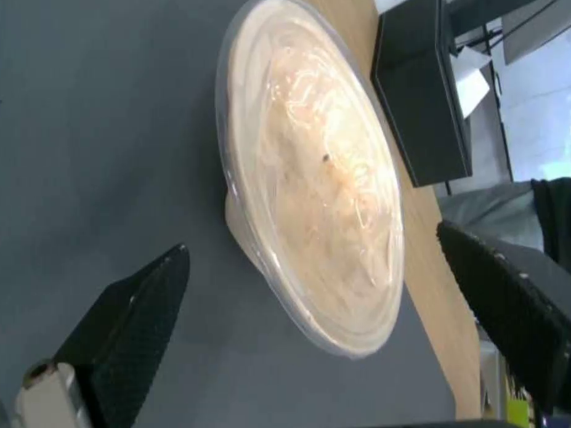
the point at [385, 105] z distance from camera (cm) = 43
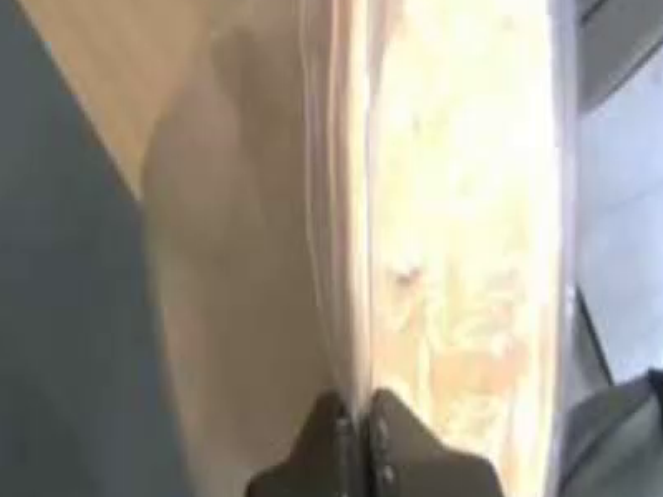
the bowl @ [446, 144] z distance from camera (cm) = 20
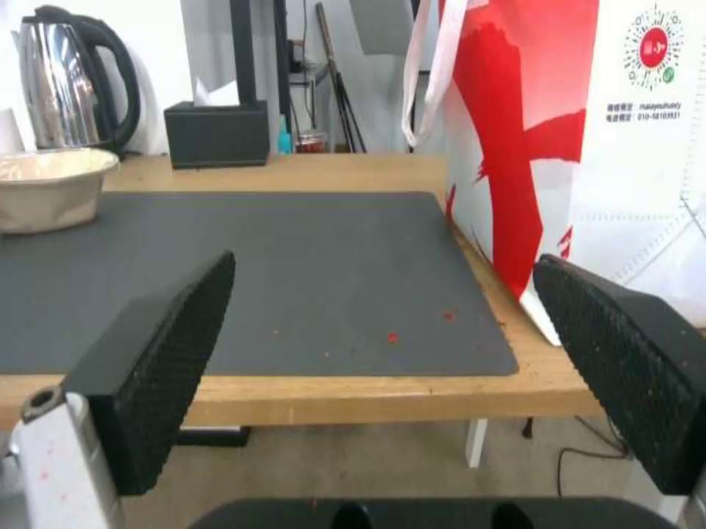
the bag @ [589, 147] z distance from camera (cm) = 27
